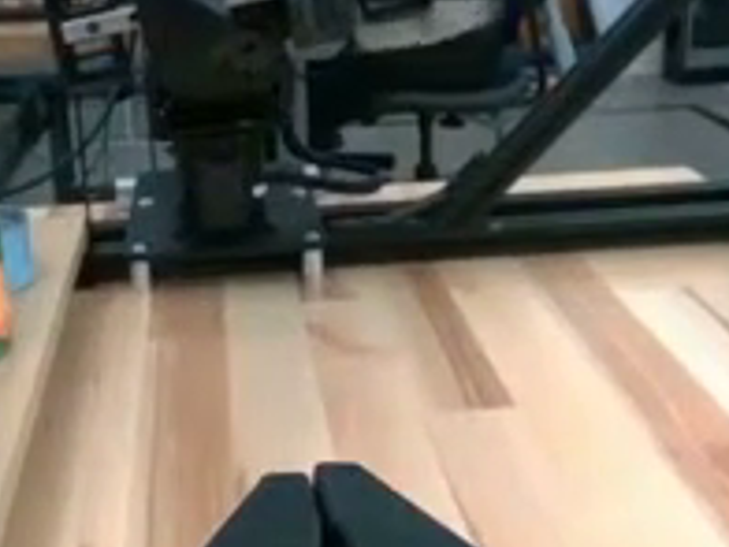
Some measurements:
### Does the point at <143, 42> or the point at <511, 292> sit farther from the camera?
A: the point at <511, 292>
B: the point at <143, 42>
A

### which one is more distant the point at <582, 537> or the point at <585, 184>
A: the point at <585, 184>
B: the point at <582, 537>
A

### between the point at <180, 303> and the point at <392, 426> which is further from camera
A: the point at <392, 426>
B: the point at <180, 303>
B

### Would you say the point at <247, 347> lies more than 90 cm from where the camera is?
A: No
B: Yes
A

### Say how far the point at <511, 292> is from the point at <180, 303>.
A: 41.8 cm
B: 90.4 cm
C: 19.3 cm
C

